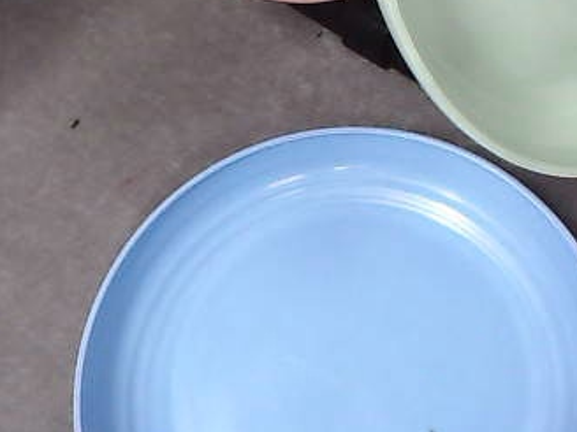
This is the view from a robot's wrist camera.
### What depth does the camera see the green plate at pixel (560,6) at (cm)?
29.7 cm

### Less than 13 cm between the lens and the spot at (189,237)? Return a boolean.
false

### I want to know how far the blue plate at pixel (349,392) is from the camera. Answer in cm.
30.1 cm

